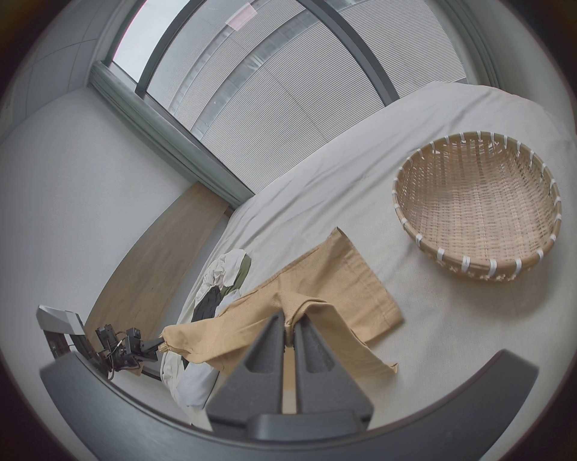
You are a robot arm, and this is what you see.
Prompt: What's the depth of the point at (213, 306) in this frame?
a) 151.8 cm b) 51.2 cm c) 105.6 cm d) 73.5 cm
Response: b

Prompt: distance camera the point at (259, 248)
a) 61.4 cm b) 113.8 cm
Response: a

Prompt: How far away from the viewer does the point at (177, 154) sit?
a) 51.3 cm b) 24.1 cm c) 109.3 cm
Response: c

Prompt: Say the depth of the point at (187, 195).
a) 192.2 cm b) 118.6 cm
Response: b

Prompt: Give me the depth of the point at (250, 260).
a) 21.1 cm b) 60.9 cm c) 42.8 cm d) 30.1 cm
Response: b

